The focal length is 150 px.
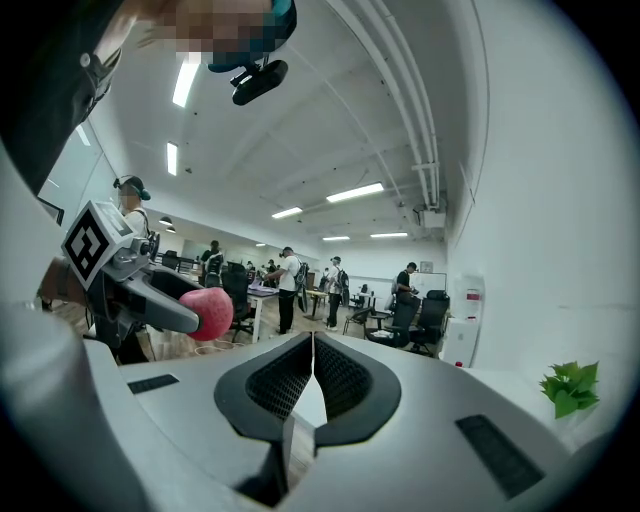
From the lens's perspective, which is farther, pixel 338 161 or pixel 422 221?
pixel 422 221

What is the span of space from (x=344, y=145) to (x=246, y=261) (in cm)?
489.0

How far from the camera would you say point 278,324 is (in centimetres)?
305.5

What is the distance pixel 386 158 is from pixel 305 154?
1682 millimetres

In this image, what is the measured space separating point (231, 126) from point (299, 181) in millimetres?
2081

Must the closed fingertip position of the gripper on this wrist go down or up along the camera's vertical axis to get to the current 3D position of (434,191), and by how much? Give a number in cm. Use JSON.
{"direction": "up", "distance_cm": 117.3}

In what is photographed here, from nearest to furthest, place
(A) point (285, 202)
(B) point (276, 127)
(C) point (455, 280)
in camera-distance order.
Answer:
(C) point (455, 280) < (B) point (276, 127) < (A) point (285, 202)

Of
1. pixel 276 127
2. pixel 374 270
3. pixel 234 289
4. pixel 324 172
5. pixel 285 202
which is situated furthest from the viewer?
pixel 374 270

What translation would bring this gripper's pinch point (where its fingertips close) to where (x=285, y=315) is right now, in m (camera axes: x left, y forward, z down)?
(0.559, 2.390, 0.972)

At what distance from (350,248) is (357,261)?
62.9 centimetres

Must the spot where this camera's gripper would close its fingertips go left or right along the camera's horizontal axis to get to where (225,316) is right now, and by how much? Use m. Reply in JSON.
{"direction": "left", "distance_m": 0.109}

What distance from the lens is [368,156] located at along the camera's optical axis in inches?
103.70

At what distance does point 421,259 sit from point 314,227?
4.232 m

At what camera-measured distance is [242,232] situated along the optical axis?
461.1 cm

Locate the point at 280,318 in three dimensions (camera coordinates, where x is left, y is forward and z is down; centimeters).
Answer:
(66.4, 252.1, 109.6)

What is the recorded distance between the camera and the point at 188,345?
1344 mm

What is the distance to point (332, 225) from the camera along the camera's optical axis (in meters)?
5.820

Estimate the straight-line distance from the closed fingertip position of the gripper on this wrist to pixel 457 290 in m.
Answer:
1.776

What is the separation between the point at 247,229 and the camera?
15.460ft

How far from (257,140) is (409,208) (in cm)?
411.8

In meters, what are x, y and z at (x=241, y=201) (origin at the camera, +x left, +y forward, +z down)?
(2.539, 4.542, -1.829)

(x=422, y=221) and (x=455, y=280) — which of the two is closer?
(x=455, y=280)

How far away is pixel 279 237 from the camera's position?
5.398 metres

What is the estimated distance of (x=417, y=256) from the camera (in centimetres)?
487.0

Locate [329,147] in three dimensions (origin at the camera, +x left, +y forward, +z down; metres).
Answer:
(-0.227, 2.624, -2.173)

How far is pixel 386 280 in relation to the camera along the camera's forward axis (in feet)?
17.490

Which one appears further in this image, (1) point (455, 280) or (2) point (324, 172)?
(2) point (324, 172)
